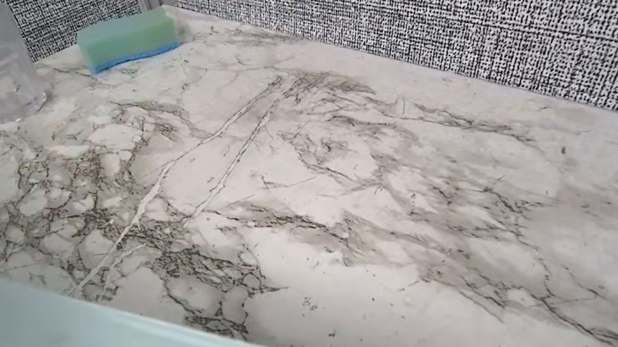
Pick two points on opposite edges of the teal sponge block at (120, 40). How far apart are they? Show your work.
Actual span ≈ 11.5 cm
Edge pixels: (81, 53), (177, 23)
Apparent span = √((177 − 81)² + (53 − 23)²) = 101 px
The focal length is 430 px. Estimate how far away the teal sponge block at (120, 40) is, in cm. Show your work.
Depth = focal length × actual span / apparent span = 430 × 11.5 / 101 = 49.0 cm
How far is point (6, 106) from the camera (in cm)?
43.9
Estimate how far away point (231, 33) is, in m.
0.543
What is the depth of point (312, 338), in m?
0.227
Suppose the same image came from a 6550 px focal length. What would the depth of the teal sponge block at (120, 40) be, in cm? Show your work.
Depth = focal length × actual span / apparent span = 6550 × 11.5 / 101 = 745.8 cm
